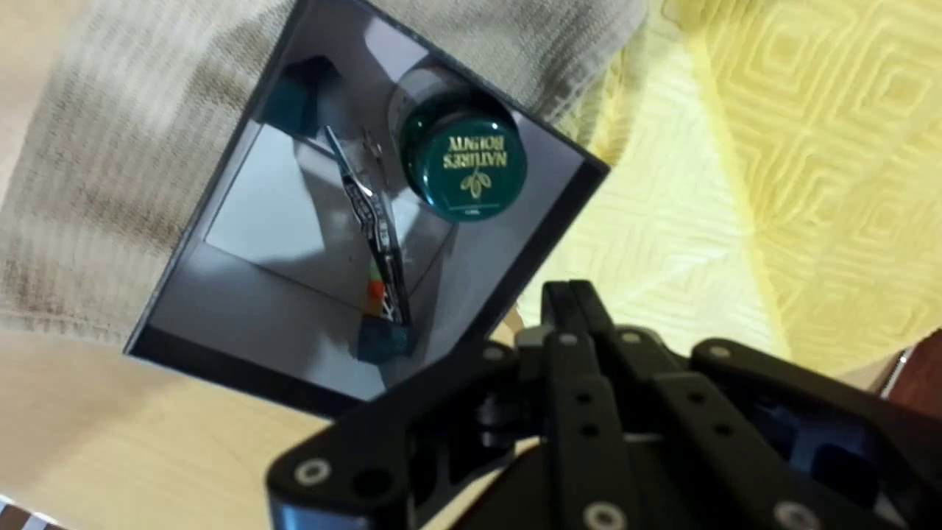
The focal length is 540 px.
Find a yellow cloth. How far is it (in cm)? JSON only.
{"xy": [753, 238], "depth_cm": 36.9}
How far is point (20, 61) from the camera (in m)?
0.244
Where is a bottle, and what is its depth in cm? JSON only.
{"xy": [452, 127], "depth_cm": 18.2}
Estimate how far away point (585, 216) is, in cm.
33.8
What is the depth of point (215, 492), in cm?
40.2
